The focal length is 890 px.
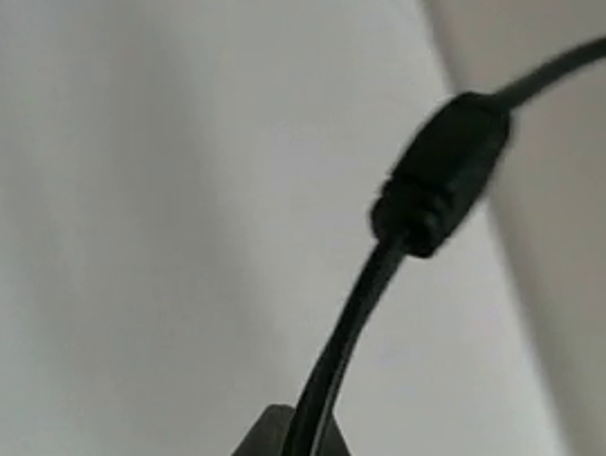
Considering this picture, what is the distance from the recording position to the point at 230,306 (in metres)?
0.569

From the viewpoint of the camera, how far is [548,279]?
27.67 inches

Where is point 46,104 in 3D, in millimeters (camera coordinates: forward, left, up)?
(550, 155, 74)

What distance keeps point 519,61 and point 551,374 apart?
24.8 centimetres

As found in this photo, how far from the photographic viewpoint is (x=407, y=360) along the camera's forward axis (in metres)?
0.629

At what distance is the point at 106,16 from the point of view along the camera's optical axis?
0.593 m

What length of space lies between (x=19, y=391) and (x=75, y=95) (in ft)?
0.620

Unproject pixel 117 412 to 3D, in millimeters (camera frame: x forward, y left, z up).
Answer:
(508, 107, -107)

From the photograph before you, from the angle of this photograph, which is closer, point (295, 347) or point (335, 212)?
point (295, 347)

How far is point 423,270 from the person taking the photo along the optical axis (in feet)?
2.182

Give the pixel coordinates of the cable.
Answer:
(331,380)

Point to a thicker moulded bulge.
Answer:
(443,171)

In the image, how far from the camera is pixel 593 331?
67.3cm

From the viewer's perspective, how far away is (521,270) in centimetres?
71.9

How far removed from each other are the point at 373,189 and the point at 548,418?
228 mm

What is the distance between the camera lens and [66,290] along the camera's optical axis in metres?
0.517

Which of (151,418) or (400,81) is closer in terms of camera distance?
(151,418)

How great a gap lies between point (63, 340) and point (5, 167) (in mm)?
106
